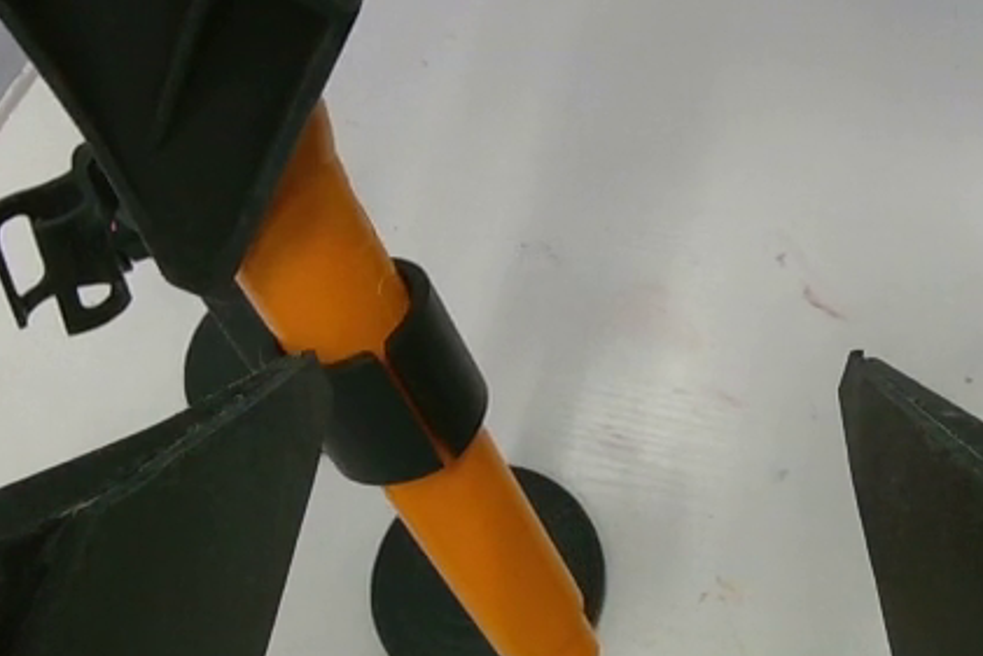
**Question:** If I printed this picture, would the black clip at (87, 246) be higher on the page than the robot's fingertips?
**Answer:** Yep.

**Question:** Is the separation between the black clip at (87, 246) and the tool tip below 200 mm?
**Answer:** Nope.

